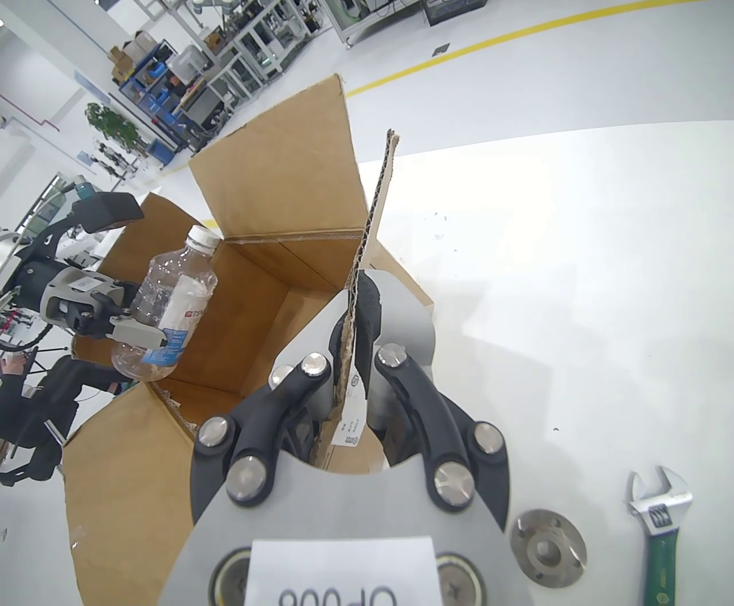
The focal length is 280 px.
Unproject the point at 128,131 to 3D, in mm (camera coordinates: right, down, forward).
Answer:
(-4049, -2973, 4685)

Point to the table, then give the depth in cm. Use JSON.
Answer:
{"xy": [543, 259], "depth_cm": 31.3}

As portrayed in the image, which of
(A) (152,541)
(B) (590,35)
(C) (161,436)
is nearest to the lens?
(A) (152,541)

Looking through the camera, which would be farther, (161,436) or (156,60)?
(156,60)

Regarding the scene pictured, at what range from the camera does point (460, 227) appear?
0.398 metres

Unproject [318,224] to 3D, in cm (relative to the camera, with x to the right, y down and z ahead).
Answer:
(-4.0, -7.7, 29.4)

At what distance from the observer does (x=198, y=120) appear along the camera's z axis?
443.0 cm

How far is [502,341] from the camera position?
30.0cm

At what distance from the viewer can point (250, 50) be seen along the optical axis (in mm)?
4053

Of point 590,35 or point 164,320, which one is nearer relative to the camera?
point 164,320

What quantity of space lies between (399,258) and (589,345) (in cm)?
26.4

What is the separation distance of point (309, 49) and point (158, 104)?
2.680 metres

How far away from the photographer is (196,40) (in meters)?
3.922

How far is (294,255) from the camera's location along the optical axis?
1.242 feet

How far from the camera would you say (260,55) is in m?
4.098

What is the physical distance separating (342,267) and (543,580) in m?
0.348

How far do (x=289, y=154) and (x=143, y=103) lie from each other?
6.255 metres

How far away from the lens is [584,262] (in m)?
0.287
